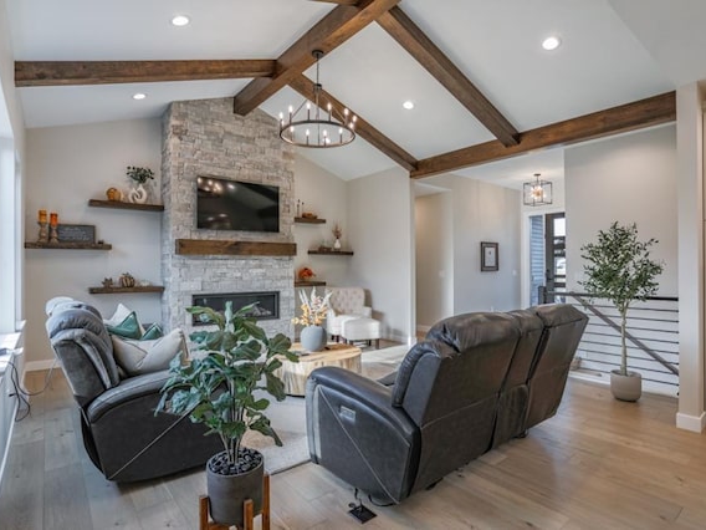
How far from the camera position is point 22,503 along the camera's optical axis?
7.52 feet

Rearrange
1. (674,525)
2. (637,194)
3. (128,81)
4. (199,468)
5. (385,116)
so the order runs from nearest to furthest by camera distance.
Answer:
(674,525) → (199,468) → (128,81) → (637,194) → (385,116)

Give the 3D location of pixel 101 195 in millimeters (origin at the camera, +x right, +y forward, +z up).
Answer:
(-3332, 5608, 913)

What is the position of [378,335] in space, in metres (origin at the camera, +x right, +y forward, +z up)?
(0.40, 6.71, -1.11)

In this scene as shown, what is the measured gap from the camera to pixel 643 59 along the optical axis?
3.88m

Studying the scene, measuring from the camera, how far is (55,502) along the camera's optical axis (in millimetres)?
2312

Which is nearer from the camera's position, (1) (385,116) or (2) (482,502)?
(2) (482,502)

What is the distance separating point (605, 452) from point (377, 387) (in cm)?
190

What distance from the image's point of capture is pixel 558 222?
8.30 metres

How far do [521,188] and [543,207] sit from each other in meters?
0.60

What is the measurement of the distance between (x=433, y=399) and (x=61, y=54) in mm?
4196

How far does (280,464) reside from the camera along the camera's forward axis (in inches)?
109

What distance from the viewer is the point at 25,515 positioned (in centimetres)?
218

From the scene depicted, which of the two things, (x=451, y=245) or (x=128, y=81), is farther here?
(x=451, y=245)

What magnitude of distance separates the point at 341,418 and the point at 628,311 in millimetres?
4466

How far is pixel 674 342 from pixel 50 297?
7.30m

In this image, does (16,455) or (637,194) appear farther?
(637,194)

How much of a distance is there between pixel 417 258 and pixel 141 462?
22.2 ft

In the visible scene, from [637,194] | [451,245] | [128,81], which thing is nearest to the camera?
[128,81]

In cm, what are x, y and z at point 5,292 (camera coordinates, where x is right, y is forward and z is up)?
(-313, 382, -25)

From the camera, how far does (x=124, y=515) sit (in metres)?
2.19

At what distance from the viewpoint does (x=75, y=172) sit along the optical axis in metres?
5.44

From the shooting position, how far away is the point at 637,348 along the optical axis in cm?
502
